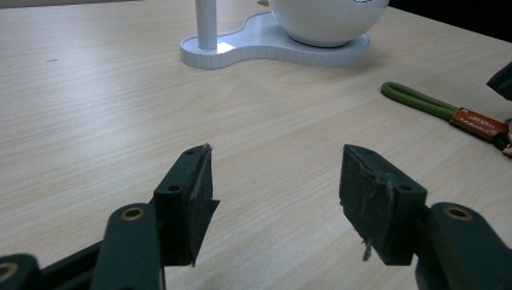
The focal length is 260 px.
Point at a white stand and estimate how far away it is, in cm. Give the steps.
Position in the image: (260, 40)
Opposite edges: (198, 32), (351, 65)
Apparent size = √((351 - 198)² + (65 - 32)²) = 157 px
True size ≈ 17.5 cm
Depth = focal length × true size / apparent size = 260 × 17.5 / 157 = 29.0 cm
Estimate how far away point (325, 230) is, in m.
0.139
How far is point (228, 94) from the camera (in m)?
0.233
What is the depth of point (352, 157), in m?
0.092
